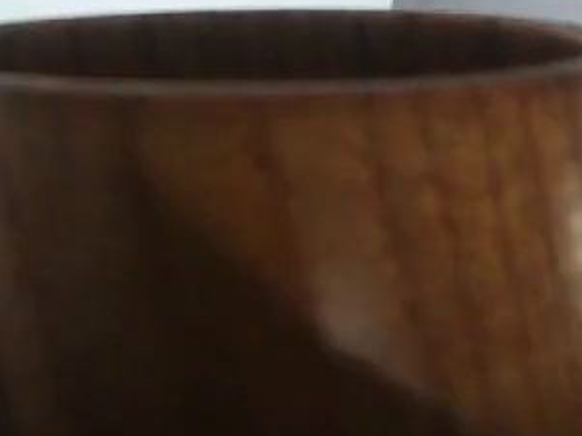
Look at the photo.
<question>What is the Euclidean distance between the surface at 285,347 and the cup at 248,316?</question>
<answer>Close to 0.3 cm.</answer>
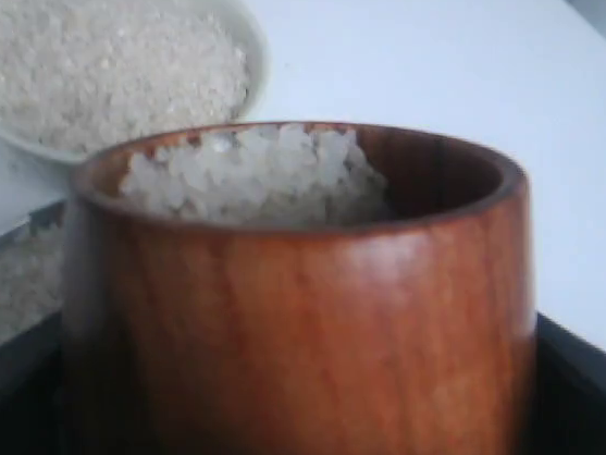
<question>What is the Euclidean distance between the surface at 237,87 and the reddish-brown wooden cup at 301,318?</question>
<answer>Close to 16.3 cm.</answer>
